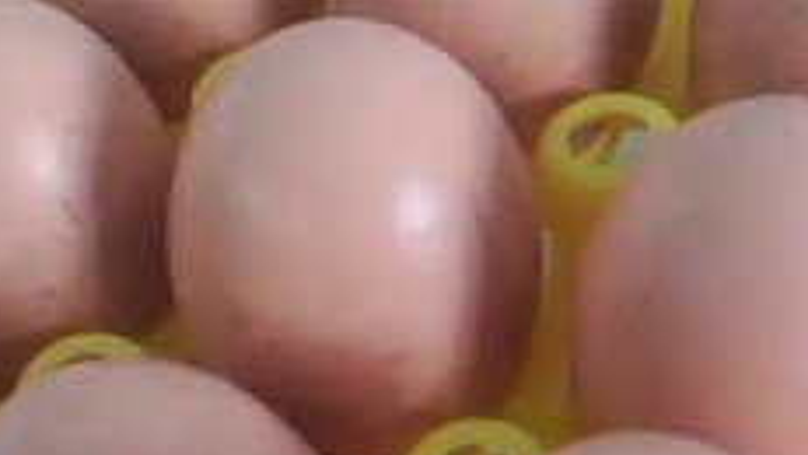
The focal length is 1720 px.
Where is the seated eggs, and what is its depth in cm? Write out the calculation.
Location: (358, 225)
Opposite edges: (194, 112), (522, 351)
Span in the image = √((522 - 194)² + (351 - 112)²) = 406 px
Physical span ≈ 4.3 cm
Distance from the camera = focal length × physical span / span in the image = 1720 × 4.3 / 406 = 18.2 cm
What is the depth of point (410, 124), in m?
0.176
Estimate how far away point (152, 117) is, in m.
0.211
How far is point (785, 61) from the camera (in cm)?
18.7
